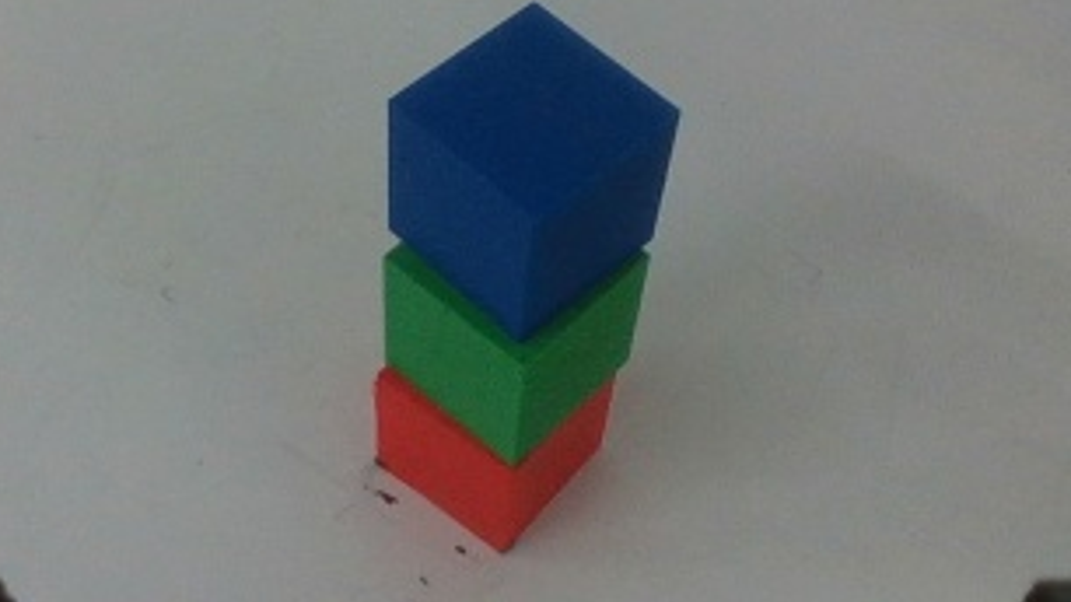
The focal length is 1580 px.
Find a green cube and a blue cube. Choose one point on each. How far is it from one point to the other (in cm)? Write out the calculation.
Green cube: at (509, 386), depth ≈ 39.5 cm
Blue cube: at (533, 131), depth ≈ 36.3 cm
Offset in the image plane ≈ 6.1 cm
Depth offset = 39.5 - 36.3 = 3.2 cm
Distance = √(offset in the image plane² + depth offset²) = √(6.1² + 3.2²) = 6.9 cm
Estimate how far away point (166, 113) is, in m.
0.566
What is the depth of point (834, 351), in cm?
52.1
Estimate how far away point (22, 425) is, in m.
0.487
